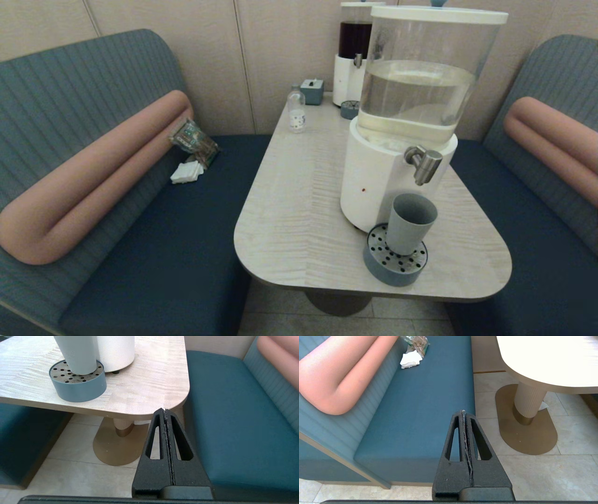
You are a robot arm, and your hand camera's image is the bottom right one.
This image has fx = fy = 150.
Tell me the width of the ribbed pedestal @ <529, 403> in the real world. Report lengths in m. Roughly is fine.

0.41 m.

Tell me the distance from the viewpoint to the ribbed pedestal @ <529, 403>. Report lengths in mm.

997 mm.

